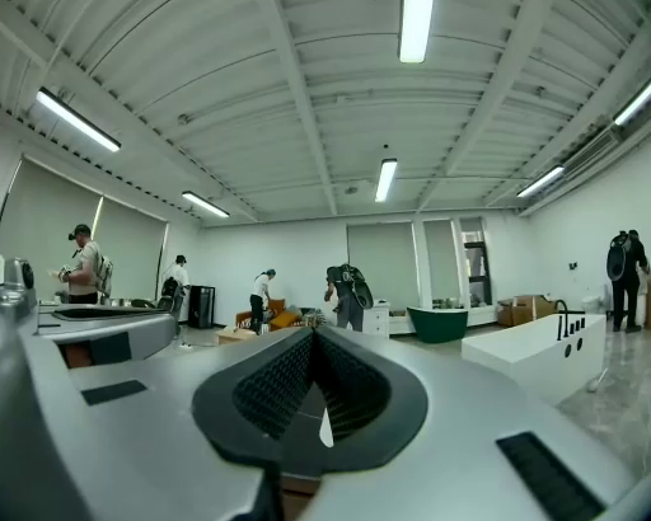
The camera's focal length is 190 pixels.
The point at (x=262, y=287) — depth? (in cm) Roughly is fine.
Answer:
353 cm
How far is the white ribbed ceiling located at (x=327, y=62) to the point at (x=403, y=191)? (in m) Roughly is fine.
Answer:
2.90 m
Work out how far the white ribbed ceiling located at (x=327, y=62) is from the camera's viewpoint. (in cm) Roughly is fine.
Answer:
109 cm
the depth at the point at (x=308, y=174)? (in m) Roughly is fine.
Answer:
2.87 m
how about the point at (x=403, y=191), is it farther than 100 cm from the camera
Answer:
yes
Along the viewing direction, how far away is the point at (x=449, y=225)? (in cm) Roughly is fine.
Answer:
420 cm
